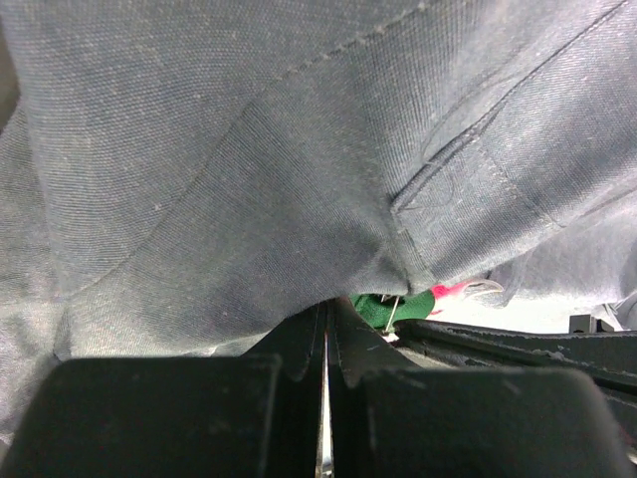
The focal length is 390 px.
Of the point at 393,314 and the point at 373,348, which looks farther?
the point at 393,314

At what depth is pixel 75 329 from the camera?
8.9 centimetres

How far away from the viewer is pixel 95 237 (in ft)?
0.245

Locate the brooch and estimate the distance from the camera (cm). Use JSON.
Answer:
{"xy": [403, 307], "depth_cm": 14.6}

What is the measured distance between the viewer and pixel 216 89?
66 mm

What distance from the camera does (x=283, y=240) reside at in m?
0.097

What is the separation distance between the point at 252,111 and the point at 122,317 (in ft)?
0.185

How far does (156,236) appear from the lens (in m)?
0.080

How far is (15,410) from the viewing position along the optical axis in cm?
12.1

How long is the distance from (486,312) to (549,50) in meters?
0.139

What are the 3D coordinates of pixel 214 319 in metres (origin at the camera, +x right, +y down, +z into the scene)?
(-0.029, 0.021, 0.104)

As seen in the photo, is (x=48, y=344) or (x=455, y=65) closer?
(x=455, y=65)

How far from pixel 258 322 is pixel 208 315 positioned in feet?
0.046

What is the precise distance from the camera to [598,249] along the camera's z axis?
0.244 meters

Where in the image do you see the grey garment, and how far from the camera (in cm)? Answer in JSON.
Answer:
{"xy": [249, 150], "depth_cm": 7.8}

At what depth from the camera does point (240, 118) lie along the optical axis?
0.072 m

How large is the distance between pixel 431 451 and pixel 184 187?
0.063 metres

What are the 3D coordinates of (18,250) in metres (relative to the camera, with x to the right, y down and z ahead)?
(-0.069, 0.002, 0.087)

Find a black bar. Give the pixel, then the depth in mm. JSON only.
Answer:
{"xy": [518, 349], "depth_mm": 120}

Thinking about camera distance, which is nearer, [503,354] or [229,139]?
[229,139]
